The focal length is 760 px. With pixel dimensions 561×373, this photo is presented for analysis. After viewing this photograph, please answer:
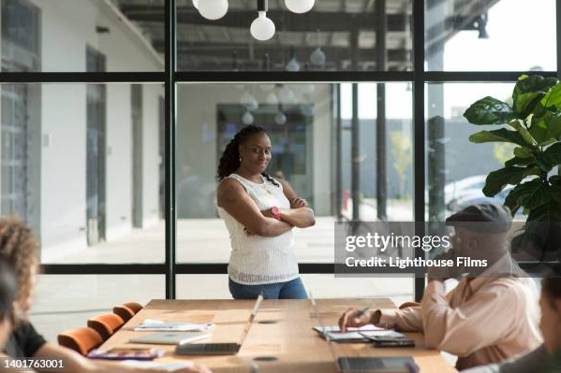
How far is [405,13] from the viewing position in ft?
18.7

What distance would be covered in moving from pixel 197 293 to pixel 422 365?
3135 millimetres

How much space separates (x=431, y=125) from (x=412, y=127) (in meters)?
0.14

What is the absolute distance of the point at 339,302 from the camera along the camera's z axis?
4.18m

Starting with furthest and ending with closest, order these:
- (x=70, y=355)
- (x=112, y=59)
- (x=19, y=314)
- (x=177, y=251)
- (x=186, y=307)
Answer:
(x=112, y=59), (x=177, y=251), (x=186, y=307), (x=70, y=355), (x=19, y=314)

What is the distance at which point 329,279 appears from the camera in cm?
568

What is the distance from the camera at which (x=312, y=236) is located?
5.84 metres

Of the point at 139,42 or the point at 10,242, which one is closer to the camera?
the point at 10,242

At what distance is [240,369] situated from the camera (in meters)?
2.61

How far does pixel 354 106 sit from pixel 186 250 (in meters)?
1.75

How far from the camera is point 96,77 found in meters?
5.51

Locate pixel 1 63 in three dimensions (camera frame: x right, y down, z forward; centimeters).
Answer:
(-227, -100, 617)

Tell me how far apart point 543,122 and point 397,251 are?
5.45ft

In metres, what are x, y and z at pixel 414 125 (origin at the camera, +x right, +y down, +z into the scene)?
(0.99, -0.45, 5.61)

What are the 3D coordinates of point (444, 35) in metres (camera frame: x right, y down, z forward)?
(1.22, -1.12, 5.64)

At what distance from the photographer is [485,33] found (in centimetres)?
569

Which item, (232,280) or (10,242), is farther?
(232,280)

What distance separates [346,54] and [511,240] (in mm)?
1949

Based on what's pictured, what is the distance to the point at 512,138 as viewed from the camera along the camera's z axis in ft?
15.5

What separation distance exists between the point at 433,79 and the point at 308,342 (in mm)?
3018

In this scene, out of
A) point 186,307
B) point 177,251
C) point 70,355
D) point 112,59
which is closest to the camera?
point 70,355

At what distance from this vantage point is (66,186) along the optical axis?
6.33 metres

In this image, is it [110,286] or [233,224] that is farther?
[110,286]
